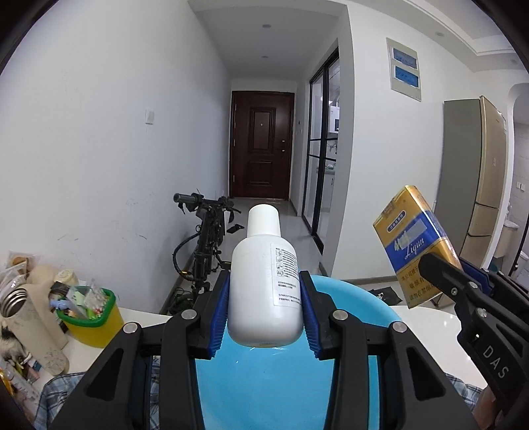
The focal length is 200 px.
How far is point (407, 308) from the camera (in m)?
0.398
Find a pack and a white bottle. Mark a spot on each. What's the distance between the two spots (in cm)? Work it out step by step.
Pack: at (413, 245), depth ≈ 12.2 cm
White bottle: at (264, 281), depth ≈ 9.3 cm
Offset in the image plane ≈ 11.3 cm
Depth offset = 12.2 − 9.3 = 2.9 cm
Total distance = √(offset in the image plane² + depth offset²) = √(11.3² + 2.9²) = 11.7 cm
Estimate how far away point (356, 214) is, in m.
1.398
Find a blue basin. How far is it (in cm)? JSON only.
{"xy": [297, 380], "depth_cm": 25.2}
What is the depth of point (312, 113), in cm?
256.6
